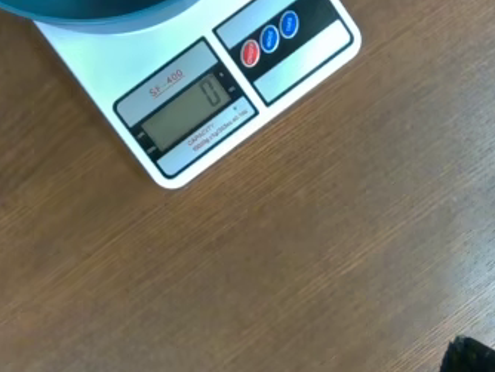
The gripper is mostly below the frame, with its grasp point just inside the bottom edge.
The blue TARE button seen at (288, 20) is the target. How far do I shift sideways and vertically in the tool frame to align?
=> right by 1.5 inches and up by 1.4 inches
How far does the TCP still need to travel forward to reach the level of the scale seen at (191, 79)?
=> approximately 8.3 inches
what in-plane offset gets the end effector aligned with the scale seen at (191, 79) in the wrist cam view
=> left by 0.8 inches and up by 0.2 inches
